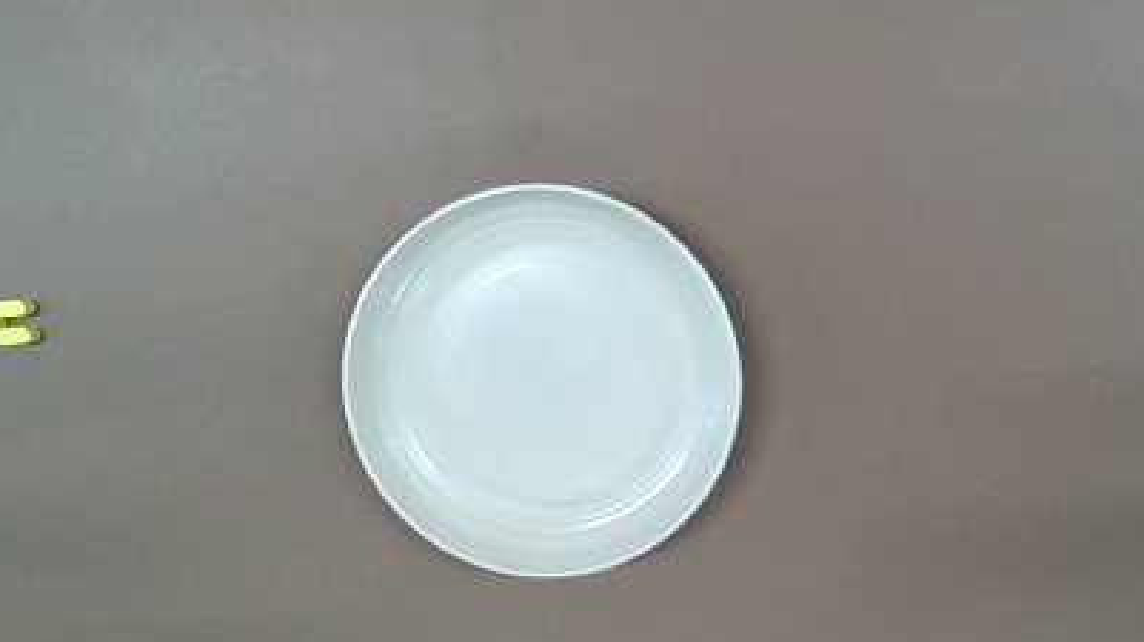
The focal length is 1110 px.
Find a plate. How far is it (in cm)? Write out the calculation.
Position in the image: (540, 366)
Opposite edges: (343, 379), (740, 379)
Size in the image = 740 - 343 = 397 px
True size ≈ 19.9 cm
Depth = focal length * true size / size in the image = 1110 * 19.9 / 397 = 55.6 cm
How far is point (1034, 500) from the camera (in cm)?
57.7
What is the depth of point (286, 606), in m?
0.596
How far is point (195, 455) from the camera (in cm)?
58.5
